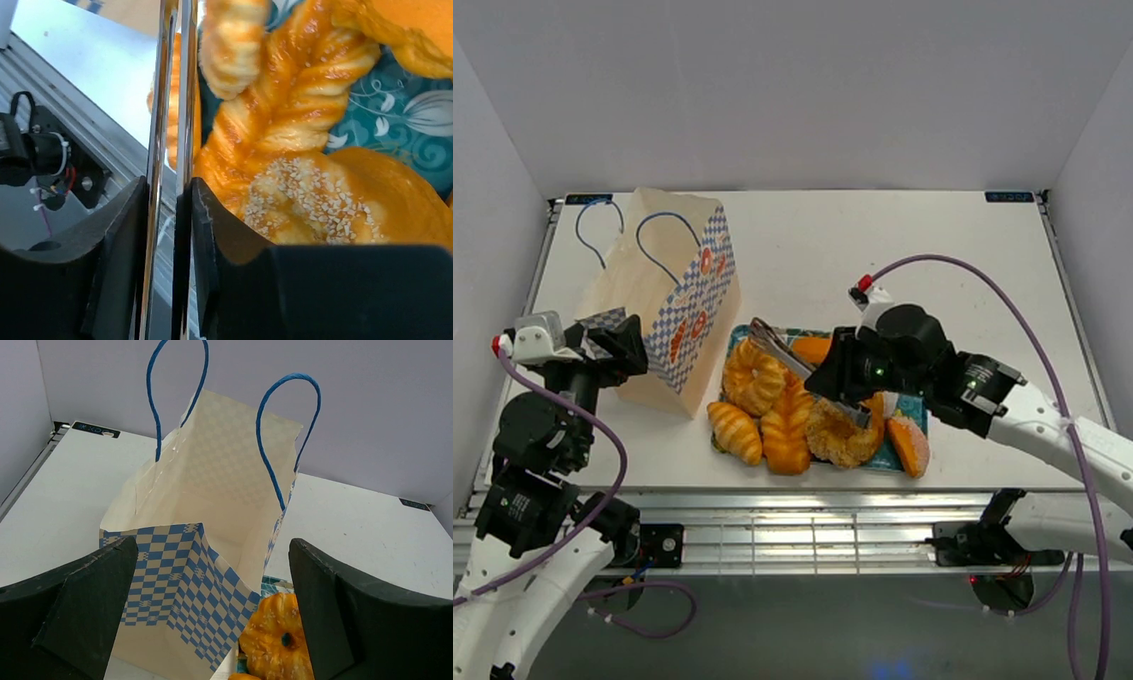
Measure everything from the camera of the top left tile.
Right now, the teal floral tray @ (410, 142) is 214 mm from the gripper tips.
